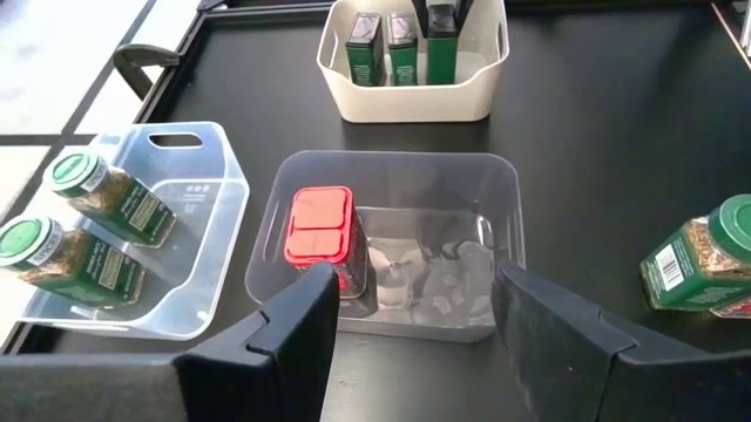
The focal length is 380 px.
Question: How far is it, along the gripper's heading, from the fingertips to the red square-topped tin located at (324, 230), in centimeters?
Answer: 16.5 centimeters

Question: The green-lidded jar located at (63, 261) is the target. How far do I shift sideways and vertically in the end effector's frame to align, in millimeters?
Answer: 251 millimeters to the left, 77 millimeters down

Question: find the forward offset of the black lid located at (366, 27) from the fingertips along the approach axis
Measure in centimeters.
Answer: 35.9 centimeters

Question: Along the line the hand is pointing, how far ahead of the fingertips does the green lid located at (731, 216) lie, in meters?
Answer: 0.123 meters

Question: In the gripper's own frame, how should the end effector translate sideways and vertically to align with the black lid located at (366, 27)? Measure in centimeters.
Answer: 2.5 centimeters to the left, 10.6 centimeters up

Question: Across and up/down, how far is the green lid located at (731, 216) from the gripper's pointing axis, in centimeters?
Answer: 20.7 centimeters to the right, 2.5 centimeters down

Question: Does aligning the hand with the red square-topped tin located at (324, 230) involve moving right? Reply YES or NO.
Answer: NO

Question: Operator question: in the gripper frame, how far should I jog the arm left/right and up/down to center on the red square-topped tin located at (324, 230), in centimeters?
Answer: 5.1 centimeters to the left, 5.2 centimeters down

